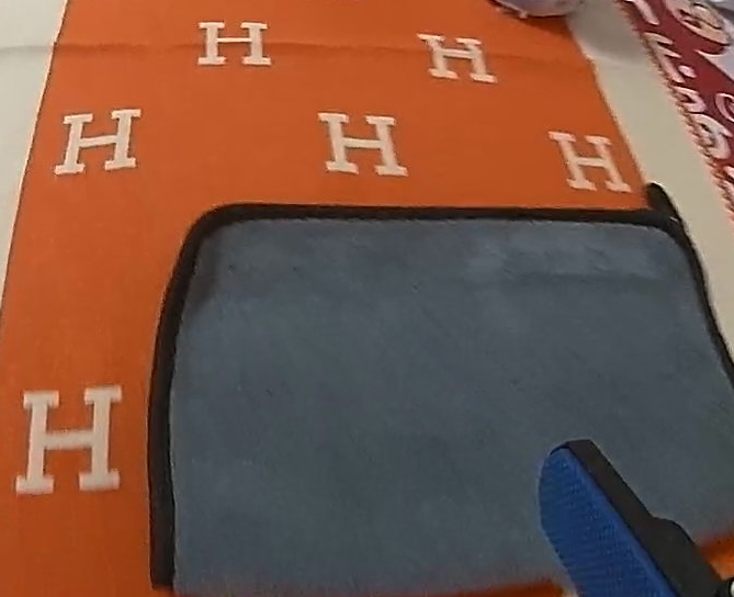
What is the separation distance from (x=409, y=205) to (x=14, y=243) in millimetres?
203

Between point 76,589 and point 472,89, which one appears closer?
point 76,589

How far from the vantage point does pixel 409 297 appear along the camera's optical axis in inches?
12.60

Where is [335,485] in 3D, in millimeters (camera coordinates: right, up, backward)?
(-11, -73, -259)

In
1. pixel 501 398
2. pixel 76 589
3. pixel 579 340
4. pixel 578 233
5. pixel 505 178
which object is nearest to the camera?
pixel 76 589

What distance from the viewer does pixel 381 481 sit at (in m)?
0.26

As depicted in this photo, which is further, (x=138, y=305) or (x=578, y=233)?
(x=578, y=233)

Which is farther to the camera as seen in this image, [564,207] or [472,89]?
[472,89]

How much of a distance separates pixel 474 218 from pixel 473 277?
36 mm

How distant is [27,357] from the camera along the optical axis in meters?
0.28

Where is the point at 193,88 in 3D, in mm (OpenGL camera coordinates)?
(-102, 126, -381)

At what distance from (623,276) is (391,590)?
20.7 cm

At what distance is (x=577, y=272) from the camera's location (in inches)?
13.59

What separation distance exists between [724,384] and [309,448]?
0.22 metres

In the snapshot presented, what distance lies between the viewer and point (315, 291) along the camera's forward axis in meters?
0.31

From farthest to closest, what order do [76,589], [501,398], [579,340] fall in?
1. [579,340]
2. [501,398]
3. [76,589]

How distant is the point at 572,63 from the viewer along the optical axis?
0.46 m

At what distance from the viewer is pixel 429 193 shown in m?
0.37

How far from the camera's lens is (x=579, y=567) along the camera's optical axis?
104 millimetres

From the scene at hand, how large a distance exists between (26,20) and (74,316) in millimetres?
242

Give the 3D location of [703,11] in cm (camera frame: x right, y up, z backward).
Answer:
(33.8, 26.4, -55.5)

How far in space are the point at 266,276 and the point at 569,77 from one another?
27.8cm

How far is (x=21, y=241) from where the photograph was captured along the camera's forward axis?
0.31m
